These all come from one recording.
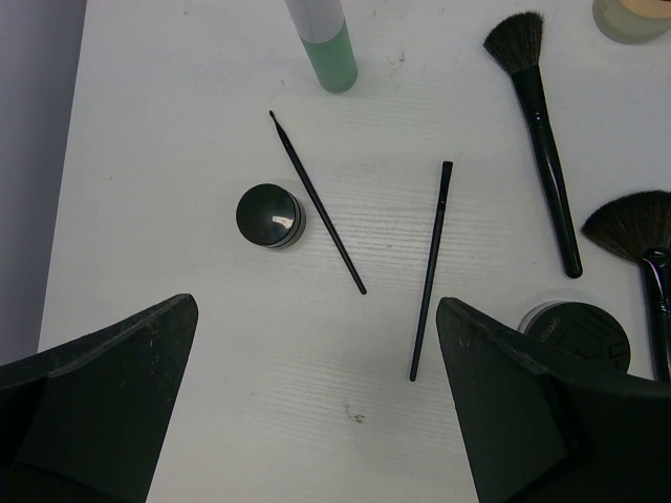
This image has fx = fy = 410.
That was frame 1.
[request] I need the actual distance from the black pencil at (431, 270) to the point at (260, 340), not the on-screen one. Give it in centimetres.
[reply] 14.1cm
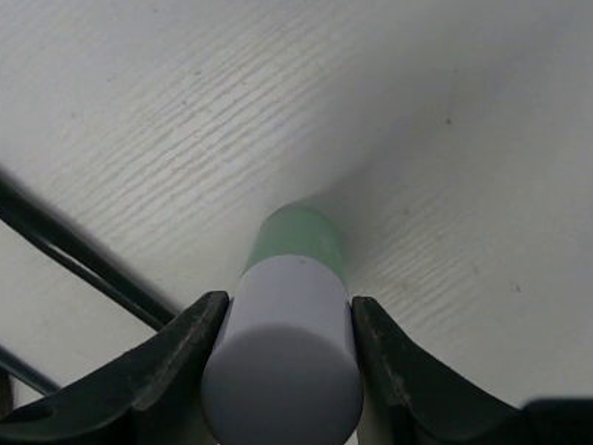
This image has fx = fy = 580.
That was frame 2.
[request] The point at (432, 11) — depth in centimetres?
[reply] 19.5cm
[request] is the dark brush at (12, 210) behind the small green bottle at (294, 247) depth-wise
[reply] Yes
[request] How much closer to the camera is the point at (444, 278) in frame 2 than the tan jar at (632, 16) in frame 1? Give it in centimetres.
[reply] 5.0cm
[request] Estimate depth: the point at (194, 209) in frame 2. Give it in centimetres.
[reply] 21.4cm
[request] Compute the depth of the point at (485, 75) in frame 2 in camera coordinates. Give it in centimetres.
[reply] 19.9cm
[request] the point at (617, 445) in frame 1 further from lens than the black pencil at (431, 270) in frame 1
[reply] No
